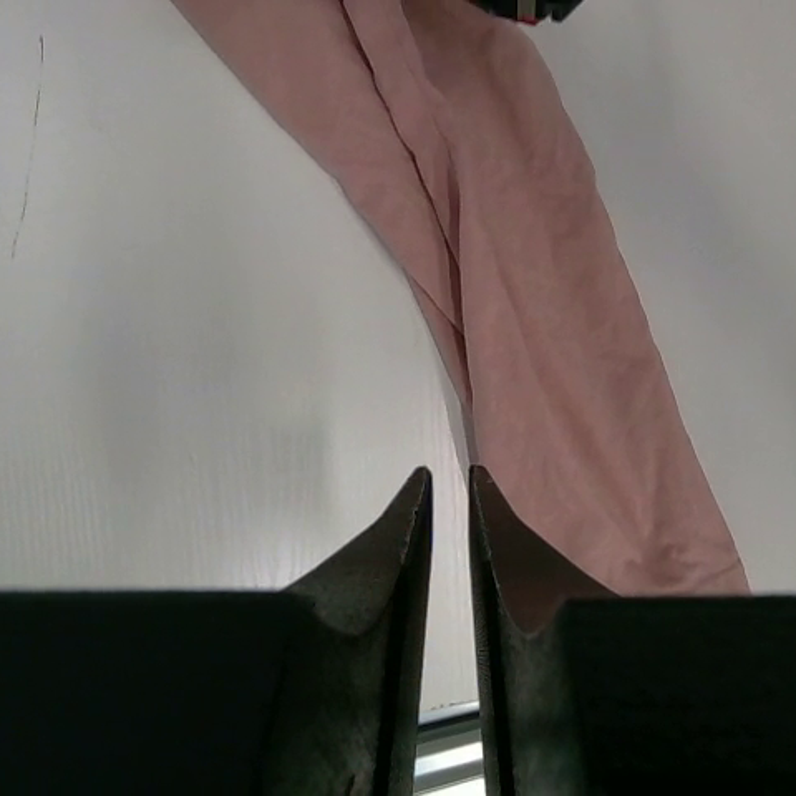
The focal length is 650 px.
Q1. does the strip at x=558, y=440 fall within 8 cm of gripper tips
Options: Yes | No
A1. No

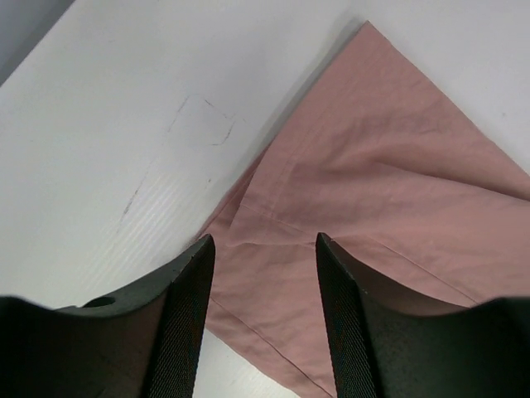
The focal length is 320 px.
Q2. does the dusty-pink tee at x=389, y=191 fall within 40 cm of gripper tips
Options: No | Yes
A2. Yes

